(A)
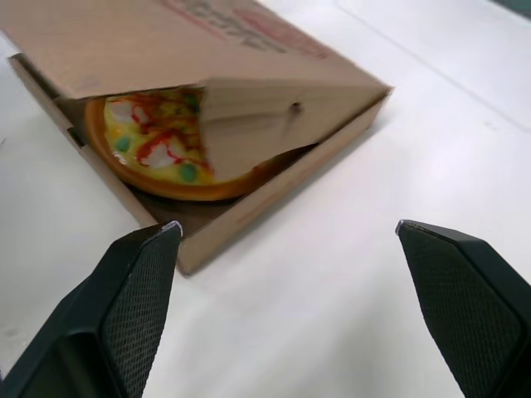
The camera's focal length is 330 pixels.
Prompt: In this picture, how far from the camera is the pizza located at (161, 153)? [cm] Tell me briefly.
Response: 20.9 centimeters.

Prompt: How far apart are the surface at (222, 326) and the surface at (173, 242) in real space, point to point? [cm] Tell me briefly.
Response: Close to 11.0 centimeters.

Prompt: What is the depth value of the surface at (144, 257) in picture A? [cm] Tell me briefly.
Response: Looks like 7.2 centimeters.

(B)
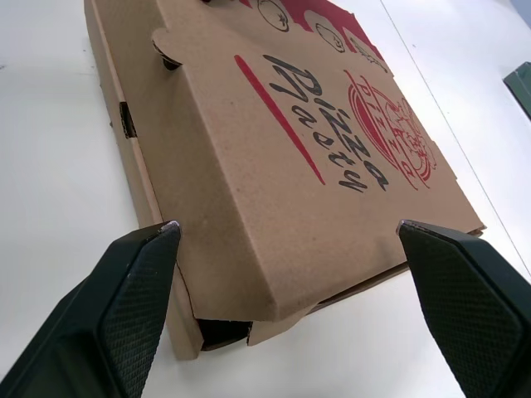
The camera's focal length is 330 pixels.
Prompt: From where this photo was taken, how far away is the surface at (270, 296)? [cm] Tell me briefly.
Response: 7.8 centimeters from the camera.

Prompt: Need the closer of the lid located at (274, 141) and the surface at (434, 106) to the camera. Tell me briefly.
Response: The lid located at (274, 141).

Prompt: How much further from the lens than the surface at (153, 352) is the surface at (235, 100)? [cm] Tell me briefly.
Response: 2.6 centimeters farther.

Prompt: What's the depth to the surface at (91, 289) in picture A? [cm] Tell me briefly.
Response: 6.1 centimeters, roughly.

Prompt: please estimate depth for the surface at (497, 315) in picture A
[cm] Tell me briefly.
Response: Somewhere near 6.1 centimeters.

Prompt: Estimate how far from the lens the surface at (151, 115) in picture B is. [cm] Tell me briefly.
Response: 11.3 centimeters.

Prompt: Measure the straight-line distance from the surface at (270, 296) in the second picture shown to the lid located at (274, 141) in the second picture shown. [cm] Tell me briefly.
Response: Around 5.2 centimeters, point to point.

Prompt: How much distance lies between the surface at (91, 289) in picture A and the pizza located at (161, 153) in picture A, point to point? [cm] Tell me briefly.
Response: That's roughly 15.8 centimeters.

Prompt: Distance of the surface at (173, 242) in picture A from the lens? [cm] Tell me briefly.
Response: Roughly 9.7 centimeters from the viewpoint.

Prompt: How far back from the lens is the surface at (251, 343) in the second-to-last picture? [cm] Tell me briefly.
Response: Maybe 18.5 centimeters.

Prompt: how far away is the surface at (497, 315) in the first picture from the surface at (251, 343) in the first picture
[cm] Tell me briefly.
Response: They're about 14.6 centimeters apart.

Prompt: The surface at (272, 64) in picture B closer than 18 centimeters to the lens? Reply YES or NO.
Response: YES

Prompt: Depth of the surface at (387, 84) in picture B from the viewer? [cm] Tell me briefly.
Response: Looks like 21.4 centimeters.

